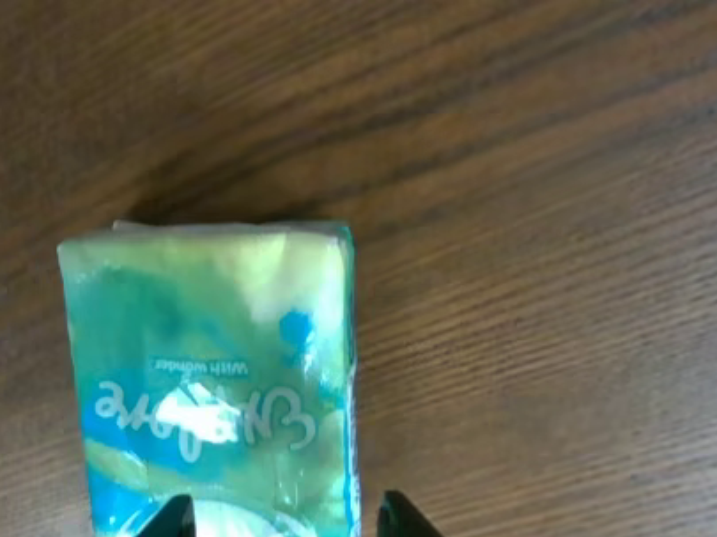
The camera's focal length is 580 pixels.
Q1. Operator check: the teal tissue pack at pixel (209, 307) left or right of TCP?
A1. From what I can see, left.

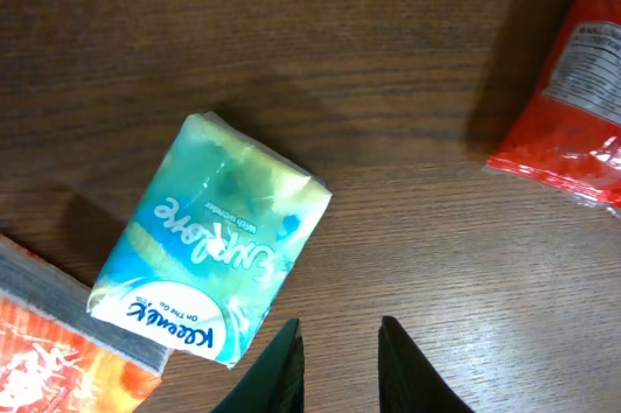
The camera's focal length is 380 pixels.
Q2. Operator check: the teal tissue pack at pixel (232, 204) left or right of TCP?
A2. From what I can see, left.

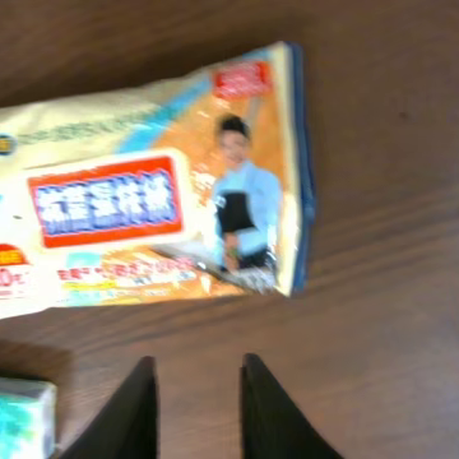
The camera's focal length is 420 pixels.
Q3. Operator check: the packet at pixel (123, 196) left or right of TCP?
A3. From what I can see, left.

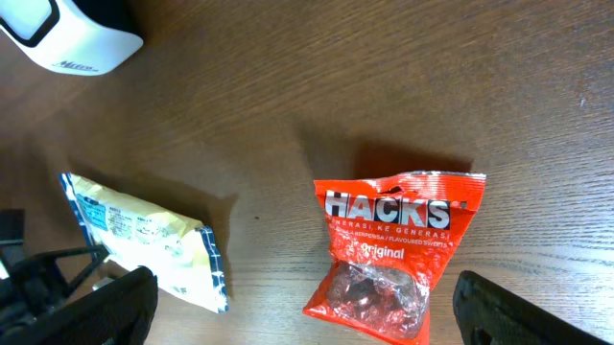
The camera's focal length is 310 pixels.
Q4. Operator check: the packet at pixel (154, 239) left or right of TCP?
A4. From what I can see, left.

